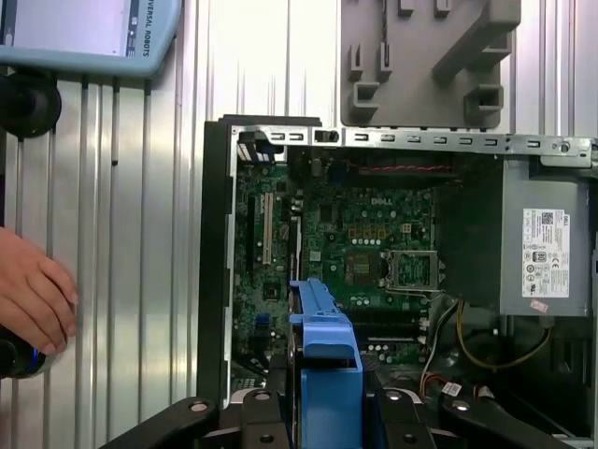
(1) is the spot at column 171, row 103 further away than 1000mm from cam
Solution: no
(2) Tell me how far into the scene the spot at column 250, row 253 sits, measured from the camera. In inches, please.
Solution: The depth is 17.9in.
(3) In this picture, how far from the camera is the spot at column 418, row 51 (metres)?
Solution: I'd say 0.471m.
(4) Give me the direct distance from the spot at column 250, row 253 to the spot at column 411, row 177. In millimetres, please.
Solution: Straight line: 213mm.
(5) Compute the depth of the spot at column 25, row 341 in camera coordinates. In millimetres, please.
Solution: Approximately 432mm.
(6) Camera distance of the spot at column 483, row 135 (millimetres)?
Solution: Close to 309mm.
